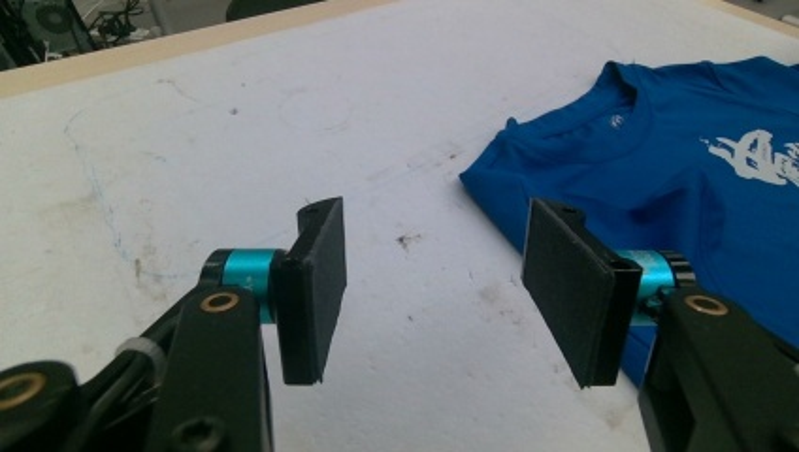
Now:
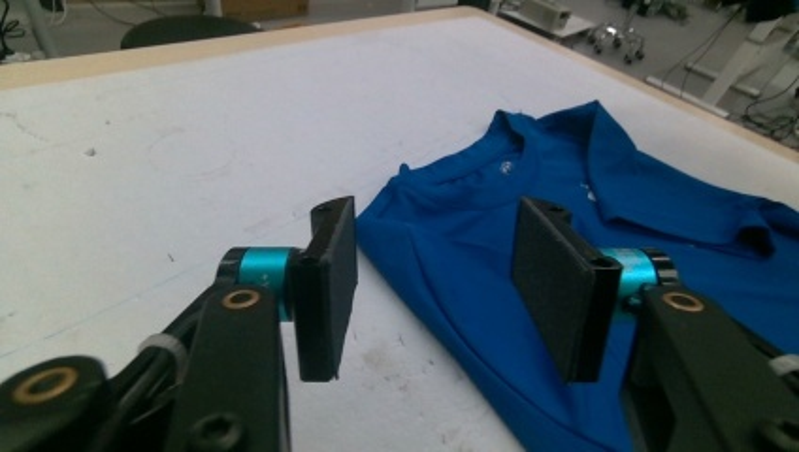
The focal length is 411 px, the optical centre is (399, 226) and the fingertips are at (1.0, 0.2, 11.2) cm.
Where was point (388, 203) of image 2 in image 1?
[497, 156]
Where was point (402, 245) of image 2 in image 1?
[513, 195]
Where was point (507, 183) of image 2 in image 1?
[618, 137]
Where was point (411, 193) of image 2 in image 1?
[519, 146]
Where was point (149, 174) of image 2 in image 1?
[282, 129]
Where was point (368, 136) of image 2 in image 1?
[474, 91]
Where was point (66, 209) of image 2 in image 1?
[222, 160]
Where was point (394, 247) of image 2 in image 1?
[506, 196]
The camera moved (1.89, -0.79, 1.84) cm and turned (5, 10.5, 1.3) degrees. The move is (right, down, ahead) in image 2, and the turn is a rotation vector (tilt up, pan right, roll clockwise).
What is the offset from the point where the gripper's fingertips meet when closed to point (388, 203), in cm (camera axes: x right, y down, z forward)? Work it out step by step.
In image 1: (497, 156)
Lens distortion: small
With the camera's turn undone = (497, 156) rotated by (-5, -10.5, -1.3) degrees = (418, 193)
Disparity in x = 418 − 388 = 30 px
Pixels from centre = 418 − 399 = 19 px
Depth = (focal length × move right − pixels from centre × move ahead) / disparity = (411 × 1.89 − 19 × 1.84) / 30 = (776.79 − 34.96) / 30 = 741.83 / 30 = 24.7 cm
Right of the camera = (x − centre x) × depth / focal length = (388 − 399) × 24.7 / 411 = -0.7 cm
Down from the camera = (y − centre y) × depth / focal length = (203 − 226) × 24.7 / 411 = -1.4 cm
Offset = (right, down, depth) − fingertips = (-0.7, -1.4, 24.7) − (1.0, 0.2, 11.2) = (-1.7, -1.6, 13.5) cm
Would closing now pinch that exact spot? no
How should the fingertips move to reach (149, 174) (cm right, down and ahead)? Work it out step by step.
In image 1: (282, 129)
Lens distortion: small
With the camera's turn undone = (282, 129) rotated by (-5, -10.5, -1.3) degrees = (196, 164)
Disparity in x = 196 − 149 = 47 px
Pixels from centre = 196 − 399 = -203 px
Depth = (focal length × move right − pixels from centre × move ahead) / disparity = (411 × 1.89 − (-203) × 1.84) / 47 = (776.79 − (-373.52)) / 47 = 1150.31 / 47 = 24.5 cm
Right of the camera ≈ -15.1 cm
Down from the camera ≈ -3.1 cm
Offset = (right, down, depth) − fingertips = (-15.1, -3.1, 24.5) − (1.0, 0.2, 11.2) = (-16.1, -3.3, 13.3) cm
Would closing now pinch that exact spot? no
